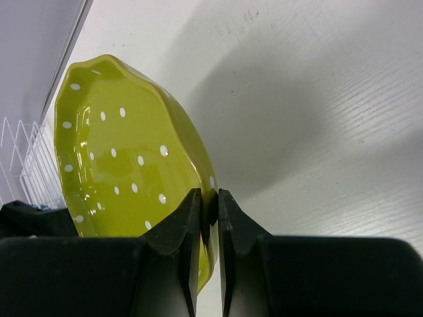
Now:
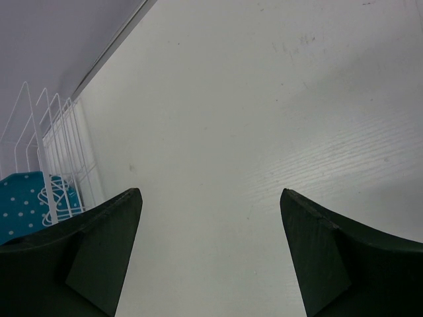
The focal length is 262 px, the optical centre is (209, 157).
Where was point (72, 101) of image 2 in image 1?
[40, 125]
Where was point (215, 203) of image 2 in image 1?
hidden
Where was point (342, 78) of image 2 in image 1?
[296, 54]
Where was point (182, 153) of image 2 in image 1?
hidden
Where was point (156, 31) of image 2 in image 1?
[99, 36]
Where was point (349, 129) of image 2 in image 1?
[315, 112]
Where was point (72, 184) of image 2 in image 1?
hidden
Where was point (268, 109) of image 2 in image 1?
[225, 103]
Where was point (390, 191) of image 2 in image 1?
[371, 177]
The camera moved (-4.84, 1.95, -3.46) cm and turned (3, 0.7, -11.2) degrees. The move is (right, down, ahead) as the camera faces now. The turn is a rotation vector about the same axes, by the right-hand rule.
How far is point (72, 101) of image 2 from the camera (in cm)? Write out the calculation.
Same point in image 1: (40, 125)
Lens distortion: small
With the camera's turn undone = (40, 125) rotated by (-3, -0.7, 11.2) degrees = (45, 106)
Shift in x = 45 - 72 = -27 px
Pixels from centre = 45 - 209 = -164 px
Depth = (focal length * move right - pixels from centre * move ahead) / shift = (262 * (-4.84) - (-164) * (-3.46)) / (-27) = (-1268.08 - 567.44) / (-27) = -1835.52 / (-27) = 68.0 cm
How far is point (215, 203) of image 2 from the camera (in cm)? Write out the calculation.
Same point in image 1: hidden, so can't triangulate
Estimated depth ~ 37.2 cm
